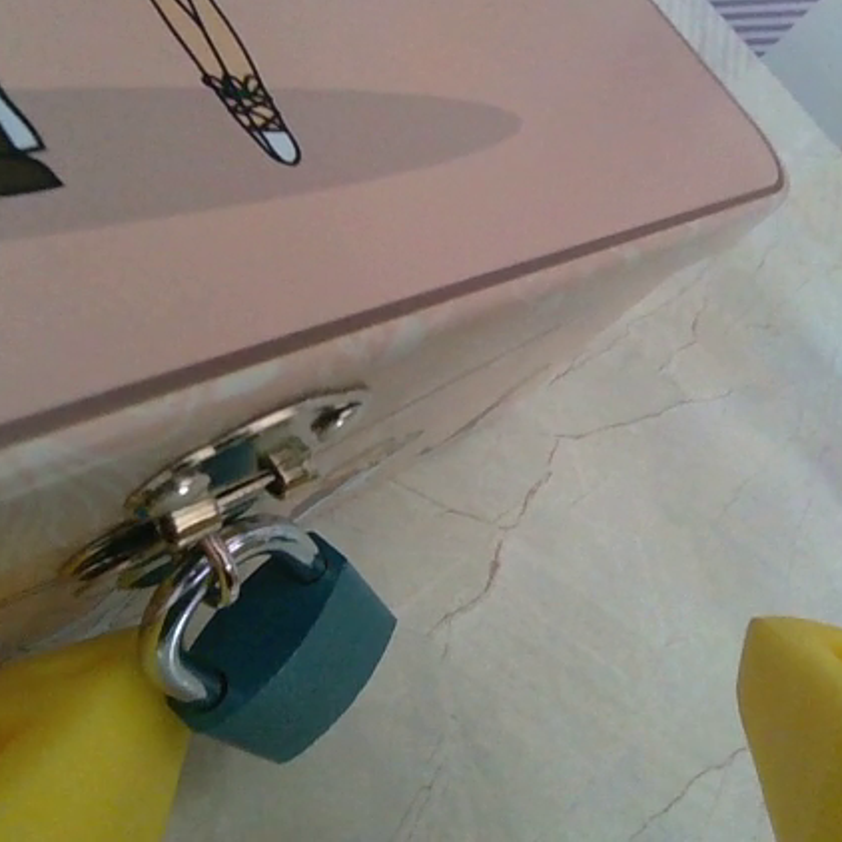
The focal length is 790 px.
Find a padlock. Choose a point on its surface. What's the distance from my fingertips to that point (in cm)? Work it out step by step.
Where the fingertips would meet: pixel (464, 662), depth ≈ 9.3 cm
Padlock: pixel (280, 661), depth ≈ 8.2 cm
Forward = object depth - fingertip depth = 8.2 - 9.3 = -1.1 cm
Right of the fingertips ≈ -1.9 cm
Down from the fingertips ≈ -0.4 cm
Distance = √(forward² + right² + down²) = √((-1.1)² + (-1.9)² + (-0.4)²) = 2.2 cm
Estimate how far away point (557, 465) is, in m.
0.194
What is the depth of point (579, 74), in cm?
10.9
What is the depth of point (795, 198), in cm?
39.7
